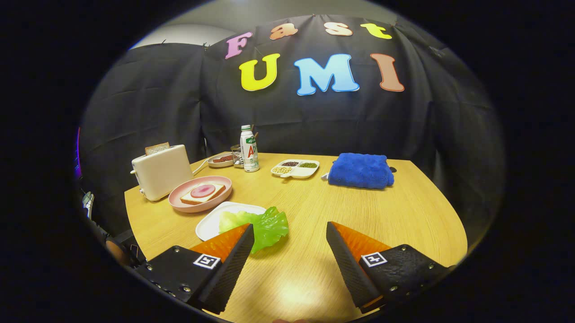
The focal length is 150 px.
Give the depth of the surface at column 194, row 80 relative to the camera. 0.80 meters
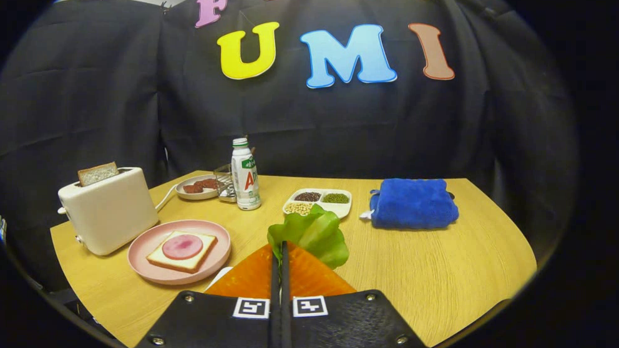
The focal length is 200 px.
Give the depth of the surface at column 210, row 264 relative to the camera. 0.28 meters
